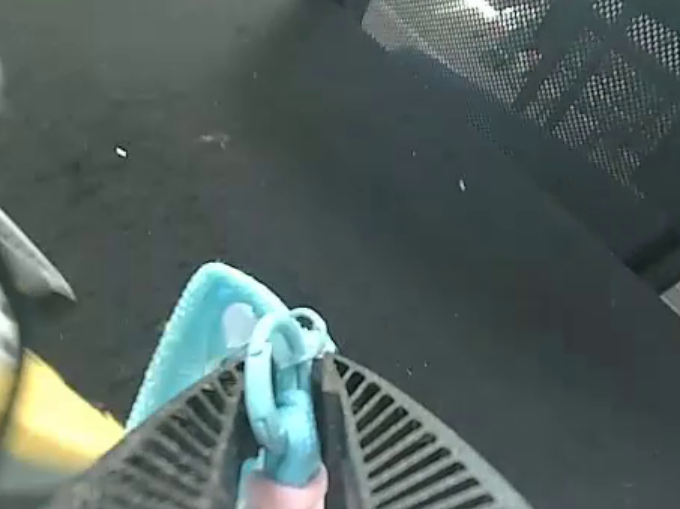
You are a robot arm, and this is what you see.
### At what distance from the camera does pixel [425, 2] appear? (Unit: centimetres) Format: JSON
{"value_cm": 54.6}

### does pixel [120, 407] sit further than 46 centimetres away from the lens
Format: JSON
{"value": false}

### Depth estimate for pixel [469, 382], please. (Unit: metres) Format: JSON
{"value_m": 0.406}

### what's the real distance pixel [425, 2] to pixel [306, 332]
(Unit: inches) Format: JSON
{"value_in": 18.4}

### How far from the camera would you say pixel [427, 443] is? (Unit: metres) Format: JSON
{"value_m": 0.104}

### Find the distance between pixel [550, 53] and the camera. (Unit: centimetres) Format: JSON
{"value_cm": 50.5}

